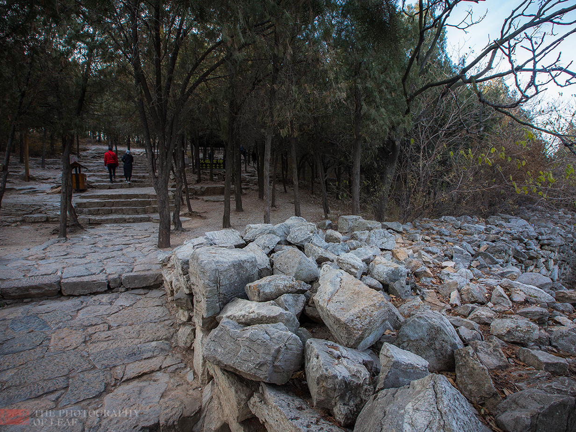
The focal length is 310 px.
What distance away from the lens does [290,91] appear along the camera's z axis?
21.5ft

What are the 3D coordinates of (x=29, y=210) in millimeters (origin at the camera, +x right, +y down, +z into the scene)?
(-8544, -170, 10672)

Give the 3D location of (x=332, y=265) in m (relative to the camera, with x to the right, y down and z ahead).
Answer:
(0.51, 0.56, 3.50)

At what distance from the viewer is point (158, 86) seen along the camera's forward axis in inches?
258

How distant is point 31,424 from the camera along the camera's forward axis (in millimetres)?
2754

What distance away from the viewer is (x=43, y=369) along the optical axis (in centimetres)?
340

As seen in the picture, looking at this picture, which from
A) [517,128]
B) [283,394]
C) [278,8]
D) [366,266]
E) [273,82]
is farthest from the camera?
[517,128]

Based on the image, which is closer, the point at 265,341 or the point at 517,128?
the point at 265,341

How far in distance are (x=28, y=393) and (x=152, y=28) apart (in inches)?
220

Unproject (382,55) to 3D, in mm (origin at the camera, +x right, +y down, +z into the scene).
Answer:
(2291, -3868, 7418)

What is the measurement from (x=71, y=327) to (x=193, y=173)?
651 inches

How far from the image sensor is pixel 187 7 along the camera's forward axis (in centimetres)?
497

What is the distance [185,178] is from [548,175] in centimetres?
1039

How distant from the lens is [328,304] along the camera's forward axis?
96.0 inches

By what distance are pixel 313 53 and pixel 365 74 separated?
223 cm

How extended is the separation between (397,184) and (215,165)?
551 inches

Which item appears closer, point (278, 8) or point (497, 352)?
point (497, 352)

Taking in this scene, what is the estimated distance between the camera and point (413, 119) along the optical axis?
346 inches

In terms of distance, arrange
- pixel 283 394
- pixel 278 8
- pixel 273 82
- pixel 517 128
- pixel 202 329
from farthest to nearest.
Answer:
pixel 517 128 > pixel 273 82 > pixel 278 8 > pixel 202 329 > pixel 283 394

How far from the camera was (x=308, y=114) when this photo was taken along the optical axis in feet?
25.4

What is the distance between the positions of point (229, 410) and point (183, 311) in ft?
5.58

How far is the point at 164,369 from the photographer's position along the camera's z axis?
11.5 ft
